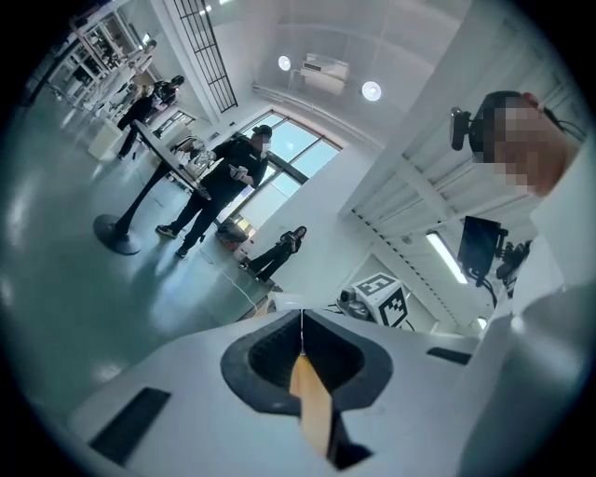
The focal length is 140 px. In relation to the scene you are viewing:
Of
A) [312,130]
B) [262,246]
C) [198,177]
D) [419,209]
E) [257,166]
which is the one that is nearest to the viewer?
[198,177]

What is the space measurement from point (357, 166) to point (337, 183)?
0.937m

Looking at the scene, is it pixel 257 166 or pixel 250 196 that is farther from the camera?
pixel 250 196

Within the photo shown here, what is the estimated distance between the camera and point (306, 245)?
3322mm

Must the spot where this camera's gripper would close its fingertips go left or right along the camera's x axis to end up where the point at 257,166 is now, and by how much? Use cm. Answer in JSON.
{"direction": "left", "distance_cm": 52.2}

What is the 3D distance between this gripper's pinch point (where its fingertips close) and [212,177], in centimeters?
180.7

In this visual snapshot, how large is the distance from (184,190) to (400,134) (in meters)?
5.471

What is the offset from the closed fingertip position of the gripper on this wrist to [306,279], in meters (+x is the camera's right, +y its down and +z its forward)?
(0.143, 0.862, 3.099)

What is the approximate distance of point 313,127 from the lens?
425.7cm

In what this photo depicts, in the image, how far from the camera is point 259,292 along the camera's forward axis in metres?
2.418

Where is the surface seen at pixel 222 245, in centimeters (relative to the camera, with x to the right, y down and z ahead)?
(-176.8, 12.3, 292.6)

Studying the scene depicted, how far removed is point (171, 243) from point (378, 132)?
5337 mm

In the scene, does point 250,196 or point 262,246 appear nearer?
point 262,246

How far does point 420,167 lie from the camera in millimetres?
1373

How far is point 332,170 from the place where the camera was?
3.662m

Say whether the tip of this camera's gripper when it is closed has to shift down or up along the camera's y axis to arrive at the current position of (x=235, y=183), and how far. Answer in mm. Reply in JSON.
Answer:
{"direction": "up", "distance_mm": 714}

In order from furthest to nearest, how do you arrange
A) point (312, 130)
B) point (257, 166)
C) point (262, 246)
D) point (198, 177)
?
point (312, 130), point (262, 246), point (257, 166), point (198, 177)

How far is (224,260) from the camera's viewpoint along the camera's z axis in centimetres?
238.6

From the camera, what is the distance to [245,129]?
446.0 centimetres

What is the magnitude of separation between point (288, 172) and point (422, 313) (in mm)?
5979

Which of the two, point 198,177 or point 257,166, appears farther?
point 257,166

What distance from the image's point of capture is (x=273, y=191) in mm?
3954

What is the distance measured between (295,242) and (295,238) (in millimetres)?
80

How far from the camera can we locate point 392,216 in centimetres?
250.0

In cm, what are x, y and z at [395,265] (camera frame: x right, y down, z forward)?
(254.3, 69.7, 331.3)

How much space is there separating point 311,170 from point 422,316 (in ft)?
18.646

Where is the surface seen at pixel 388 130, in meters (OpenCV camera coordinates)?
(2.450, -3.034, 2.918)
